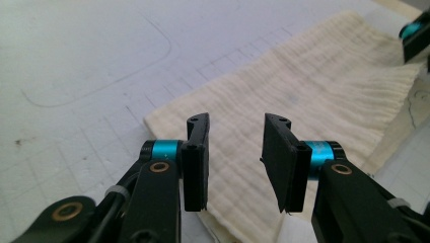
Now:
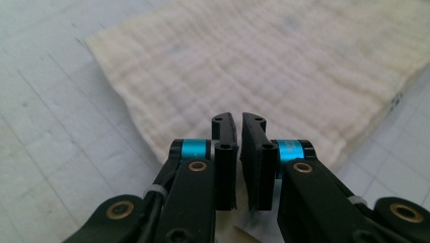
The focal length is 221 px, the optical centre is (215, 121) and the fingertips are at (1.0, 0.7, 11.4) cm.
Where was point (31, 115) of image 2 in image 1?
[89, 168]
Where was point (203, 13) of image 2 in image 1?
[226, 94]
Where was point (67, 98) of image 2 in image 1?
[116, 156]
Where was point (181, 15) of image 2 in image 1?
[210, 97]
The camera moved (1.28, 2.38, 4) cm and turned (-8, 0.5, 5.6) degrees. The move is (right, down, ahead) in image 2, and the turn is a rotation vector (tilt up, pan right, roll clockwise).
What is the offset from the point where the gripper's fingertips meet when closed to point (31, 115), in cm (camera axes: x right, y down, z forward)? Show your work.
In image 1: (89, 168)
Lens distortion: small
With the camera's turn undone = (89, 168) rotated by (8, -0.5, -5.6) degrees = (93, 149)
Disparity in x = 93 − 31 = 62 px
Pixels from centre = 93 − 215 = -122 px
Depth = (focal length × move right − pixels from centre × move ahead) ÷ disparity = (221 × 1.28 − (-122) × 4) ÷ 62 = (282.88 − (-488)) ÷ 62 = 770.88 ÷ 62 = 12.4 cm
Right of the camera = (x − centre x) × depth ÷ focal length = (31 − 215) × 12.4 ÷ 221 = -10.3 cm
Down from the camera = (y − centre y) × depth ÷ focal length = (115 − 121) × 12.4 ÷ 221 = -0.3 cm
Offset = (right, down, depth) − fingertips = (-10.3, -0.3, 12.4) − (1.0, 0.7, 11.4) = (-11.3, -1.0, 1.0) cm
Between the fingers? no
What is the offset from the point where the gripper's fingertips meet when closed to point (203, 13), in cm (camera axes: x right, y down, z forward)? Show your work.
In image 1: (226, 94)
Lens distortion: small
With the camera's turn undone = (226, 94) rotated by (8, -0.5, -5.6) degrees = (220, 61)
Disparity in y = 61 − 13 = 48 px
Pixels from centre = 61 − 121 = -60 px
Depth = (focal length × move down − pixels from centre × move ahead) ÷ disparity = (221 × 2.38 − (-60) × 4) ÷ 48 = (525.98 − (-240)) ÷ 48 = 765.98 ÷ 48 = 16.0 cm
Right of the camera = (x − centre x) × depth ÷ focal length = (203 − 215) × 16.0 ÷ 221 = -0.9 cm
Down from the camera = (y − centre y) × depth ÷ focal length = (13 − 121) × 16.0 ÷ 221 = -7.8 cm
Offset = (right, down, depth) − fingertips = (-0.9, -7.8, 16.0) − (1.0, 0.7, 11.4) = (-1.9, -8.5, 4.6) cm
Between the fingers? no
